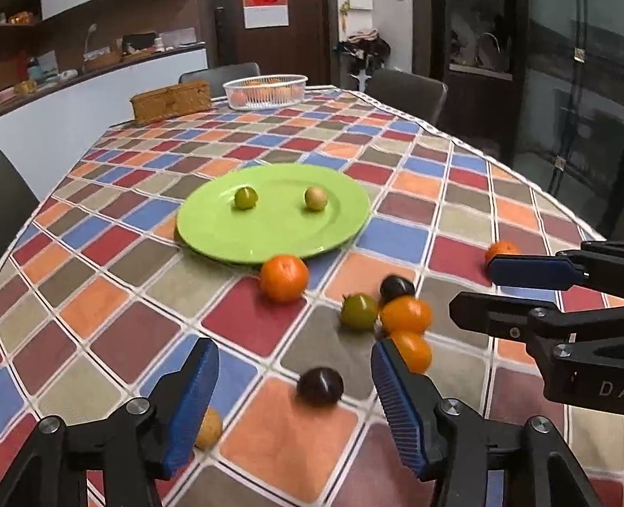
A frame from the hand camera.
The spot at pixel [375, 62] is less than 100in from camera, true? Yes
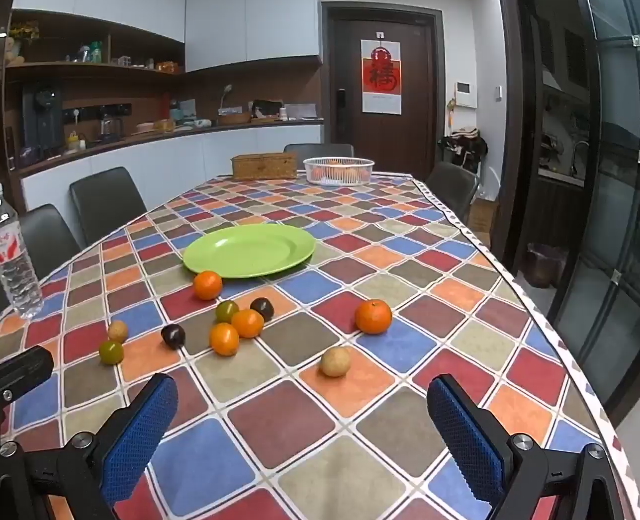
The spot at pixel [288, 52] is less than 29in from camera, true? No
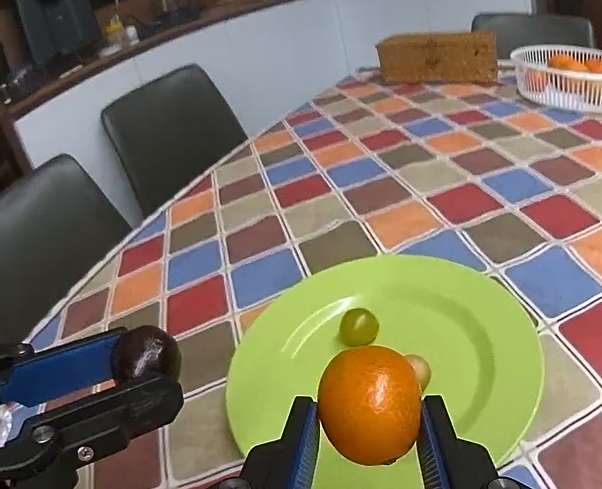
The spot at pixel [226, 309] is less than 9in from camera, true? No
